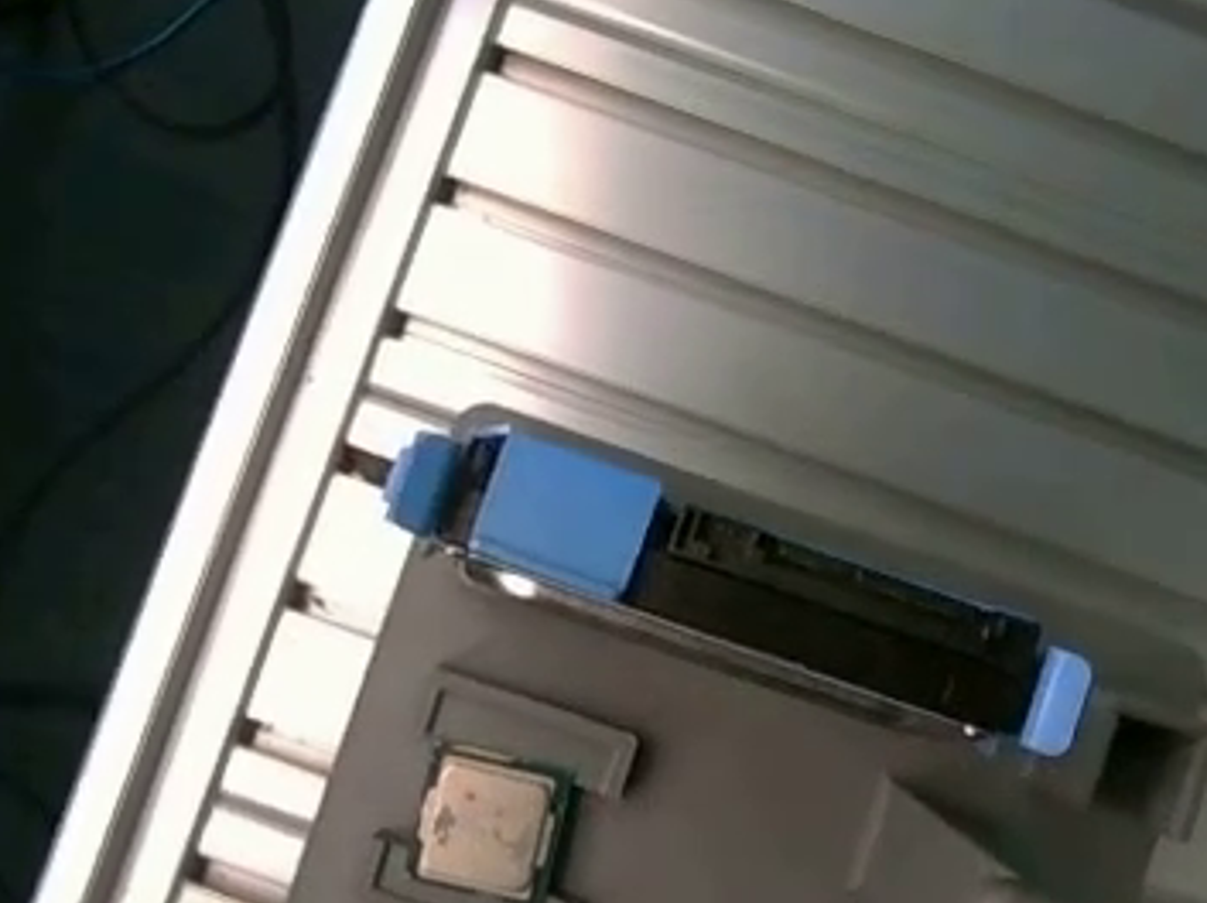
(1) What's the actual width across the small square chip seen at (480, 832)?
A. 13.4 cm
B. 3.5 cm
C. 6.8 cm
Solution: B.
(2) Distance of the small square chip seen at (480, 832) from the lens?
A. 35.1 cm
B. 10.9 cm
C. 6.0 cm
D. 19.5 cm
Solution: A.
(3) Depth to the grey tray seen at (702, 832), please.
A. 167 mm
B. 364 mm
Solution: B.
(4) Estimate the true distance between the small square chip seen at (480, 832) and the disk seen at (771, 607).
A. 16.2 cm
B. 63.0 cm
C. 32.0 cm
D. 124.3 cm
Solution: A.
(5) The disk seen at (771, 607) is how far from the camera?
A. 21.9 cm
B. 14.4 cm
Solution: A.
